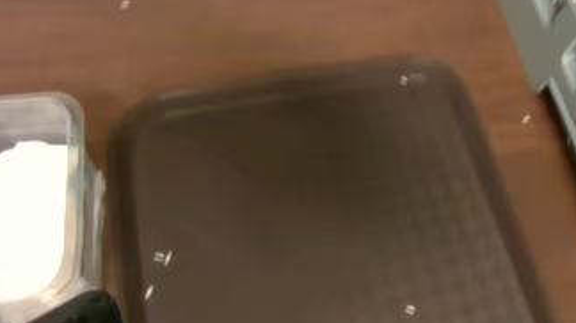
Distance (the spot at [488, 162], the spot at [349, 304]) (centimeters): 17
the spot at [349, 304] z-depth (centimeters): 43
the spot at [232, 102] camera distance (centimeters): 50
camera-to-spot at [363, 277] distance (centimeters): 44
the spot at [264, 41] distance to camera (centimeters): 53
